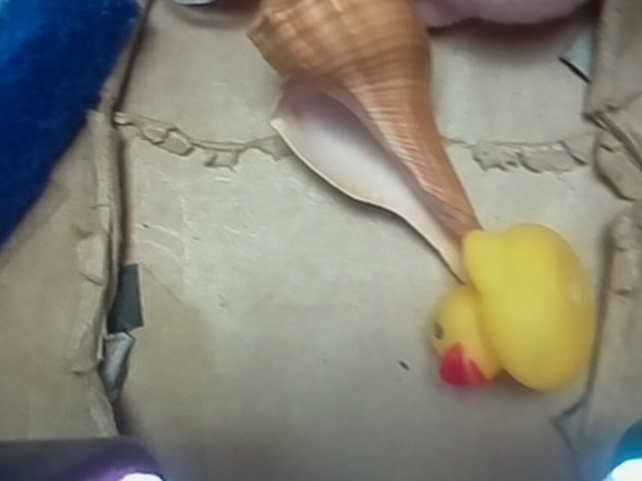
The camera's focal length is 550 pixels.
Operator: Roughly how far is the point at column 577, row 54 from the point at column 333, row 221 in the actual scene? Reply in plain English.
Robot: Close to 0.066 meters.
Operator: What distance separates the point at column 316, row 27 from the camera? Reply in plain English.
Robot: About 0.097 meters.
Operator: Does the gap between the lens and the point at column 333, row 221 exceed 0.06 meters? Reply YES or NO.
Robot: YES
Operator: Need depth of the point at column 117, row 374 from the camera. Reply in plain English.
Robot: The point at column 117, row 374 sits about 0.121 meters away.
Operator: distance from camera to the point at column 520, row 446? Reply in plain English.
Robot: Somewhere near 0.112 meters.
Operator: In this picture, how far from the camera is the point at column 154, row 15? Reply in plain English.
Robot: The point at column 154, row 15 sits about 0.131 meters away.
Operator: How far do you reckon the point at column 117, row 374 is from the point at column 520, row 446? Reply in plain English.
Robot: Roughly 0.089 meters in a straight line.
